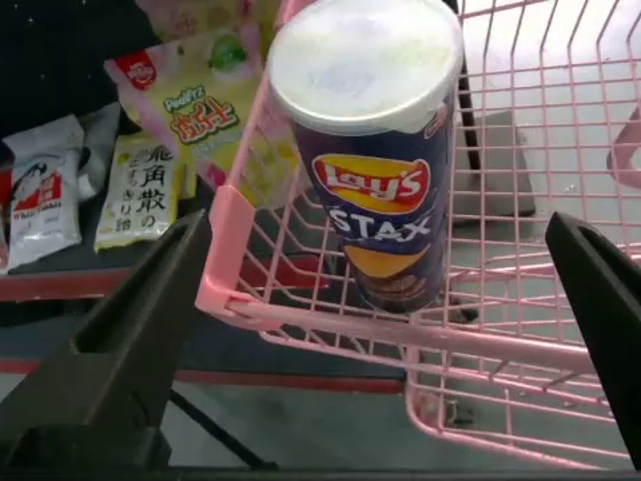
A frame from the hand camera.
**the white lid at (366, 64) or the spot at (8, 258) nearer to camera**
the white lid at (366, 64)

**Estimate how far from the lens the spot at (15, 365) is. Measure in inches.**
45.6 in

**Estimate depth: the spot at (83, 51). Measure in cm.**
63.5 cm

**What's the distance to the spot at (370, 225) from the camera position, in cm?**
20.1 cm

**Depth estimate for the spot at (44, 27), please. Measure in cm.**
60.8 cm

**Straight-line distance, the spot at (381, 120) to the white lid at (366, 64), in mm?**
23 mm

